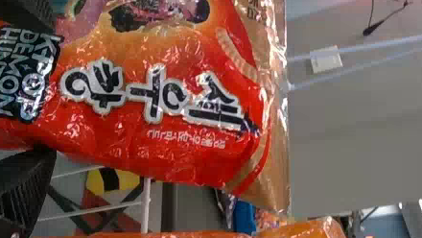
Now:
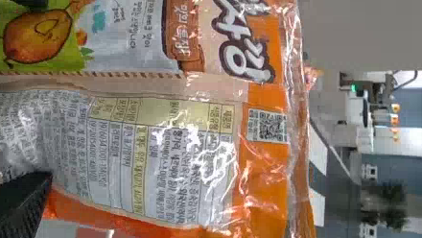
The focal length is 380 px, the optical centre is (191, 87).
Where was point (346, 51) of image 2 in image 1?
[315, 196]
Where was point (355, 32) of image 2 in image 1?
[319, 176]
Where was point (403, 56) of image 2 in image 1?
[370, 194]
